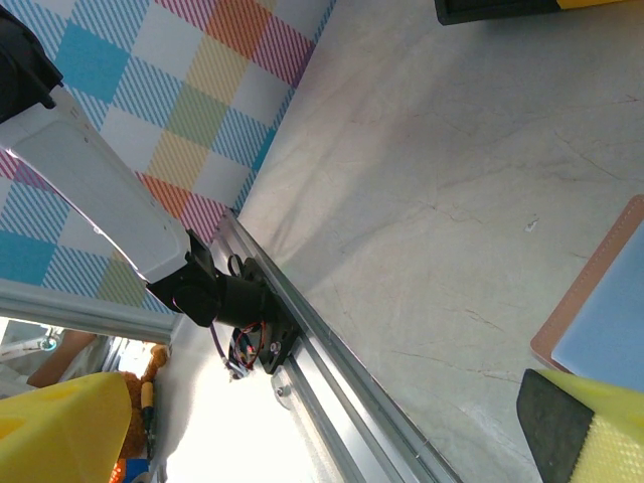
Query: I'd like the distance from the camera to the spot at pixel (121, 202). [centimeters] No need to be exact. Just the number.
Result: 37
Query: Give me the depth of the spot at pixel (273, 223). [centimeters] No need to be exact. Just the number.
Result: 59
Query: Can you tell me whether the spot at pixel (537, 311) or the spot at pixel (144, 51) is closer to the camera?
Result: spot at pixel (537, 311)
Query: How far away does the spot at pixel (546, 377) sit from the point where this was shot? [centimeters] No need to be exact. Just the number.
Result: 8
